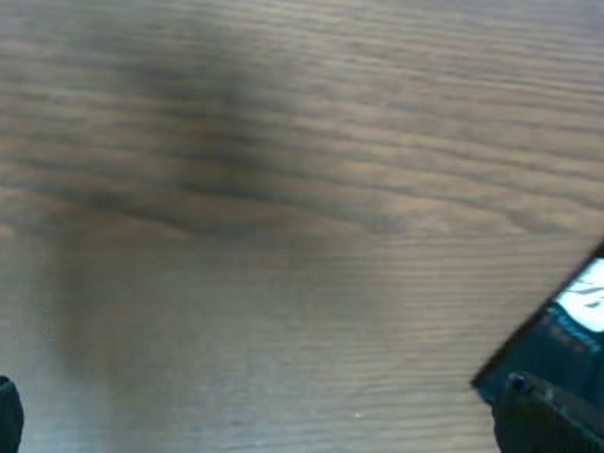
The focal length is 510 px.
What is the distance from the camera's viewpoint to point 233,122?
248 millimetres

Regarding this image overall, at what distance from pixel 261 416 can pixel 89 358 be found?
0.251 ft

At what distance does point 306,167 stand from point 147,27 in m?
0.108

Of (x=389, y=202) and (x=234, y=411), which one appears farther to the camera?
(x=389, y=202)

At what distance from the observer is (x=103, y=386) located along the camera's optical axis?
0.665ft

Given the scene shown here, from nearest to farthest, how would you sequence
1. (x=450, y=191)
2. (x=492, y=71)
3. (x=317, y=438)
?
1. (x=317, y=438)
2. (x=450, y=191)
3. (x=492, y=71)

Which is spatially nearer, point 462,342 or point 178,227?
point 178,227

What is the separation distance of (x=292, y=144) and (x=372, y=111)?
49mm

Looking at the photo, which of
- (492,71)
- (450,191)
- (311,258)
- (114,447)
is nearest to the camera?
(114,447)

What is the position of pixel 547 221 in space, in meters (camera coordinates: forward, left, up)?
(0.279, -0.129, 0.003)

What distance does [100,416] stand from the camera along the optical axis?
0.655 feet

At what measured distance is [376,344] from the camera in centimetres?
23.8

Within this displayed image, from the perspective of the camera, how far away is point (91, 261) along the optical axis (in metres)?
0.214

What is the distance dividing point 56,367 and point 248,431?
0.084 m

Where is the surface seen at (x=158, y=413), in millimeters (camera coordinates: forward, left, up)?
(206, 60, -77)

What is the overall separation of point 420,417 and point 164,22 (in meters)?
0.228

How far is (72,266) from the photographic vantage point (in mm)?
212

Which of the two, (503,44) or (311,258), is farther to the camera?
(503,44)

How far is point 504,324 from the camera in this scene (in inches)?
10.13

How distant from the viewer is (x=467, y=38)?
0.981 feet

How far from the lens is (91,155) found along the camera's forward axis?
0.226 m

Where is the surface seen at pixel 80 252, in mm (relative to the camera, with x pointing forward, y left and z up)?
(214, 97, -11)

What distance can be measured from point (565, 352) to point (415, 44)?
179 millimetres
